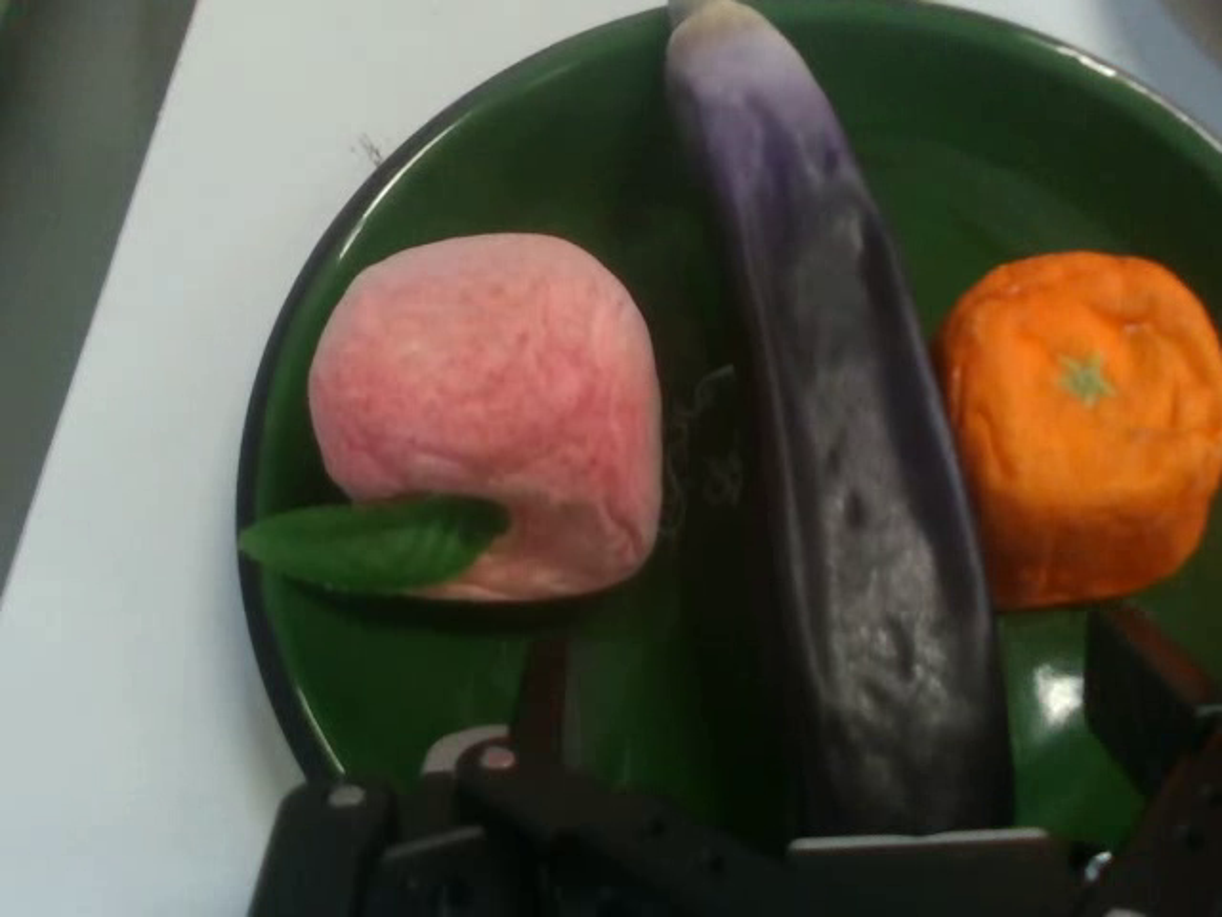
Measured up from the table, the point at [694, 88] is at 4.9 cm.
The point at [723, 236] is 4.6 cm above the table.
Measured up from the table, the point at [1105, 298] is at 5.0 cm.
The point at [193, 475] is 0.0 cm above the table.
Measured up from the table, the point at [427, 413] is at 6.7 cm.
